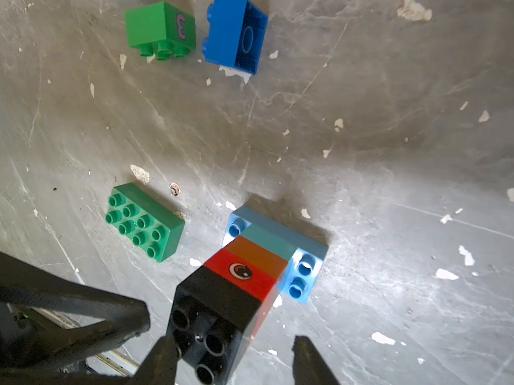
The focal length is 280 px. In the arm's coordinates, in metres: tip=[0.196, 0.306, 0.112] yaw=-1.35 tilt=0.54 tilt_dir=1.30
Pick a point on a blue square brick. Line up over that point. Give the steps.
Blue square brick: at (237, 19)
Going straight down, the gripper lands at: (254, 316)
Gap right in the image ≈ -0.035 m
Gap up in the image ≈ 0.121 m
Image right, in the arm's axes = (cos(yaw), sin(yaw)) = (cos(-1.35), sin(-1.35)) = (0.219, -0.976)
Image up, in the arm's axes = (-sin(yaw), cos(yaw)) = (0.976, 0.219)
Move = gap right · image right + gap up · image up = -0.035 · (0.219, -0.976) + 0.121 · (0.976, 0.219) = (0.110, 0.061) m
Target = tip + move = (0.196, 0.306) + (0.110, 0.061) = (0.306, 0.367) m
Length of the move = √(0.110² + 0.061²) = 0.126 m
Lined up to begin with (within 0.02 m)? 0.126 ≥ 0.02, so no
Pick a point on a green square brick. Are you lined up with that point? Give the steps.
Green square brick: at (142, 220)
Going straight down, the gripper lands at: (254, 316)
Gap right in the image ≈ -0.122 m
Gap up in the image ≈ 0.002 m
Image right, in the arm's axes = (cos(yaw), sin(yaw)) = (cos(-1.35), sin(-1.35)) = (0.219, -0.976)
Image up, in the arm's axes = (-sin(yaw), cos(yaw)) = (0.976, 0.219)
Move = gap right · image right + gap up · image up = -0.122 · (0.219, -0.976) + 0.002 · (0.976, 0.219) = (-0.025, 0.120) m
Target = tip + move = (0.196, 0.306) + (-0.025, 0.120) = (0.171, 0.426) m
Length of the move = √((-0.025)² + 0.120²) = 0.123 m
Lined up (within 0.02 m)? 0.123 ≥ 0.02, so no
